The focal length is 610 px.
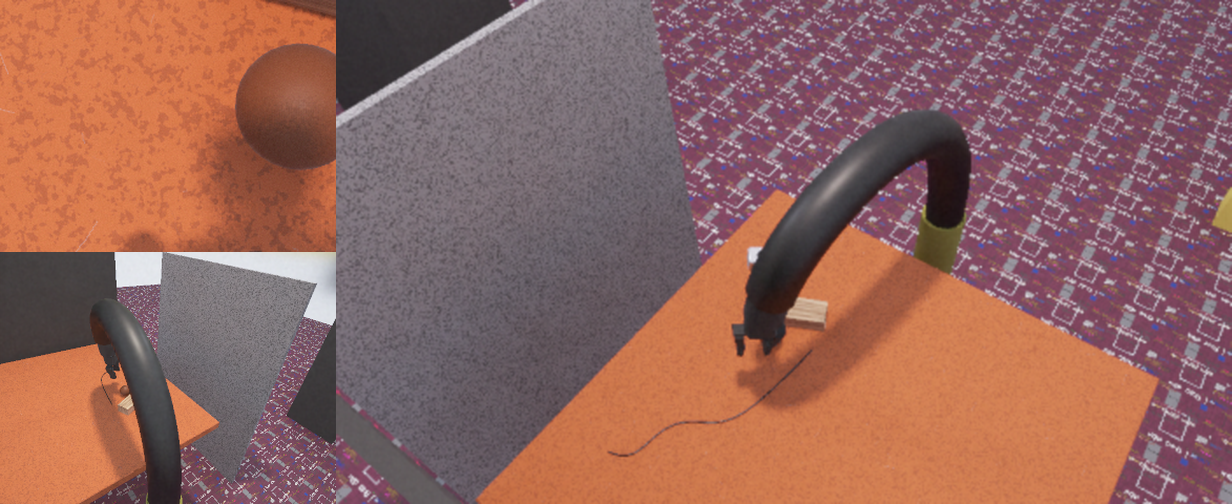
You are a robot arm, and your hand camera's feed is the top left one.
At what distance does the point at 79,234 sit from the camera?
24.4cm

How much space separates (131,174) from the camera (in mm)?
240

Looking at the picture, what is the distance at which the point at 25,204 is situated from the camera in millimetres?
248

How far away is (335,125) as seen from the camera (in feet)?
0.62

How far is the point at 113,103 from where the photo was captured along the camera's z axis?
0.791 feet

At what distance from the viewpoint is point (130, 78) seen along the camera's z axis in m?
0.24

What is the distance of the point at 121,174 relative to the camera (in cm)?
24.1
